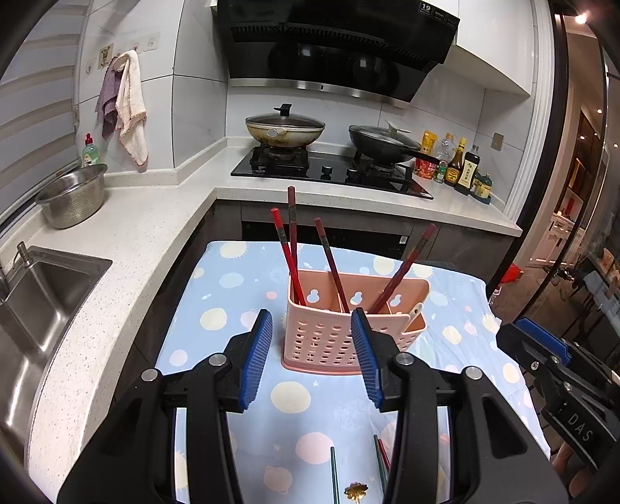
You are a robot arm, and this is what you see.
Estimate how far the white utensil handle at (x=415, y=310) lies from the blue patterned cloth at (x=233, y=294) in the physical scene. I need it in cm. 30.6 cm or so.
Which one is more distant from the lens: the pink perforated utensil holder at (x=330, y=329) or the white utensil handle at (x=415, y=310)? The white utensil handle is further away.
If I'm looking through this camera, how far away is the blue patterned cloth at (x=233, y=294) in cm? It's roughly 41.0 cm from the lens.
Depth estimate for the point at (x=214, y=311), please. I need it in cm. 37.2 cm or so.
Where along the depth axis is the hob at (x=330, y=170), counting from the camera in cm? Approximately 80.2 cm.
